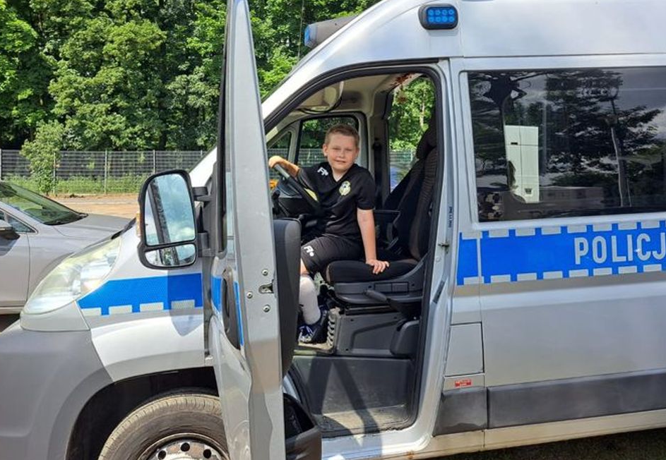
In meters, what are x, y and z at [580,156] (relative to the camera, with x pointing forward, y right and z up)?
(2.76, 1.21, 0.36)

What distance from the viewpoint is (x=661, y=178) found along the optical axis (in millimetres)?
2781

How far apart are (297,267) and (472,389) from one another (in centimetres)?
127

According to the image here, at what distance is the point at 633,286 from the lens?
2.75 metres

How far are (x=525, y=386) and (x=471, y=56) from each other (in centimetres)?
158

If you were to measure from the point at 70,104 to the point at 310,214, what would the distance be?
28267 millimetres

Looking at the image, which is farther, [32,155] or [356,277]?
[32,155]

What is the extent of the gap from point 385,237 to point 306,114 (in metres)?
1.04

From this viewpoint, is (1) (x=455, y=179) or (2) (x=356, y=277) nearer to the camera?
(1) (x=455, y=179)

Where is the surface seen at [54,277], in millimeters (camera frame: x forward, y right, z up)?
(2679, -1257, -215)

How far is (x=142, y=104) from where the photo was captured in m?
29.2

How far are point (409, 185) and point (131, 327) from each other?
6.57 feet

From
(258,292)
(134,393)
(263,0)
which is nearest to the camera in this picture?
(258,292)

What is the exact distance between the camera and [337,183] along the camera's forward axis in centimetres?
337

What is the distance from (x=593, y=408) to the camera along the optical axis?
278cm

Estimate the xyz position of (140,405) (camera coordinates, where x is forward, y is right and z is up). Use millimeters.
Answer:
(2585, -839, -768)

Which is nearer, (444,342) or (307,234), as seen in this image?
(444,342)

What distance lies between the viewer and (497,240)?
2.66 m

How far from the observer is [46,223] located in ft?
19.9

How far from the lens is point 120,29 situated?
92.2 ft

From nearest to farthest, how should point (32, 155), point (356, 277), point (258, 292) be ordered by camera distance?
point (258, 292) → point (356, 277) → point (32, 155)

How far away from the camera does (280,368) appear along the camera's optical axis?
1.82m

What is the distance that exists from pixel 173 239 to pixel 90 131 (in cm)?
2778
